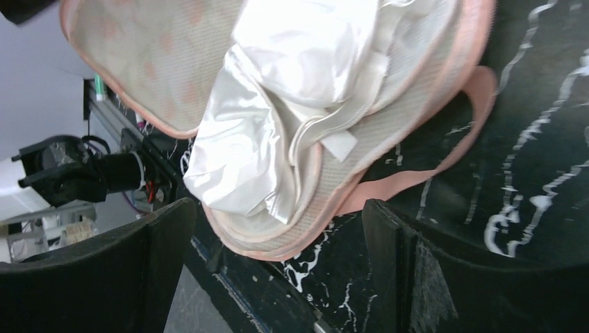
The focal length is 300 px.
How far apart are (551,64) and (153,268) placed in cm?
20.1

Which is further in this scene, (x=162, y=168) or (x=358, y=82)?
(x=162, y=168)

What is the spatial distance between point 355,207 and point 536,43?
143 millimetres

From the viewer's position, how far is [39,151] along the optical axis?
1.276 feet

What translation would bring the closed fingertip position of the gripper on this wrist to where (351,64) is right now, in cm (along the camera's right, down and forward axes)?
(4.1, -7.8, 2.4)

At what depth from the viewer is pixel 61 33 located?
0.571m

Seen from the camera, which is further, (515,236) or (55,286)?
(515,236)

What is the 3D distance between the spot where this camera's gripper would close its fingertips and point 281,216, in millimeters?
89

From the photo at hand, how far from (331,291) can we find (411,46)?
20.1 cm

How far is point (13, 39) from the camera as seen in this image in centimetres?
53.3

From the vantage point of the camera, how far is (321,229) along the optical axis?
0.239 m

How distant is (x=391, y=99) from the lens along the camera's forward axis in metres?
0.179

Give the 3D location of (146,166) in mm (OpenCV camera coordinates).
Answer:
(-235, -5, 474)

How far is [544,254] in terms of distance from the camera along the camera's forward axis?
159 mm

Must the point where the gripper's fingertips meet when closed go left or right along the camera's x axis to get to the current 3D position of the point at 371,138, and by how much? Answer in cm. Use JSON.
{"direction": "right", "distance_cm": 5.9}

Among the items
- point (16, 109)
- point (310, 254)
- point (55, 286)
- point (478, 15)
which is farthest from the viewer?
point (16, 109)

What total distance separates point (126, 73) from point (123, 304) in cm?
34.3

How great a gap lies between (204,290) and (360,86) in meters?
0.354

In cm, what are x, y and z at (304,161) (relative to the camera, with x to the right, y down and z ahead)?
(0.8, -0.6, 23.8)

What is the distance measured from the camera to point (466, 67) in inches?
5.60

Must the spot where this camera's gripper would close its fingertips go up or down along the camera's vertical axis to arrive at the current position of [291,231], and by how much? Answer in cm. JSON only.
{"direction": "down", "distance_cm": 3.4}

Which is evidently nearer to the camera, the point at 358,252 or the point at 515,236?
the point at 515,236

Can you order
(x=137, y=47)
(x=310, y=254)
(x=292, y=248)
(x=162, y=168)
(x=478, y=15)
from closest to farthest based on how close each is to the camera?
(x=478, y=15) → (x=292, y=248) → (x=310, y=254) → (x=137, y=47) → (x=162, y=168)

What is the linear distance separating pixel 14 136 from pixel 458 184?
79.5 cm

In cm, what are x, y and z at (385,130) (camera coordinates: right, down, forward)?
(5.7, -2.5, 19.0)

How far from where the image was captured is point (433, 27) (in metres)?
0.153

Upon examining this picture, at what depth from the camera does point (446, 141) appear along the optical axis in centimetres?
18.5
